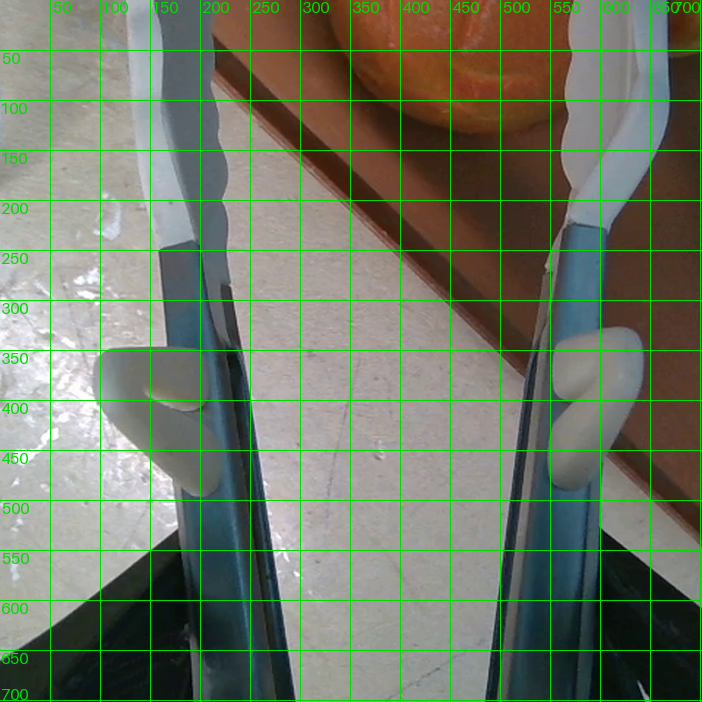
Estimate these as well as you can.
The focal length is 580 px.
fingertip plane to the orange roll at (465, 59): 3.7 in
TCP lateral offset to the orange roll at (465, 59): 0.8 in right
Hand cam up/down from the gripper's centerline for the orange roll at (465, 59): up
